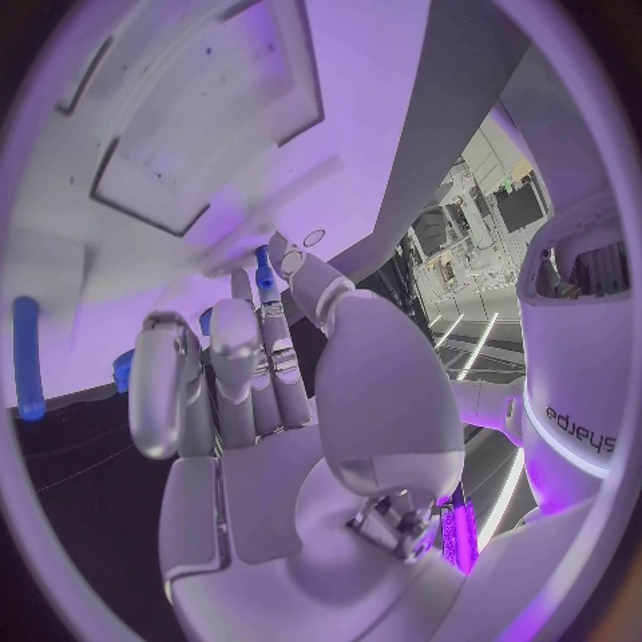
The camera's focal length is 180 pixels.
the point at (328,179) depth value:
0.103 m
the point at (163,282) depth value:
0.094 m
the point at (183,273) depth value:
0.101 m
the point at (393,266) depth value:
0.719 m
the point at (244,257) depth value:
0.127 m
the point at (298,173) depth value:
0.086 m
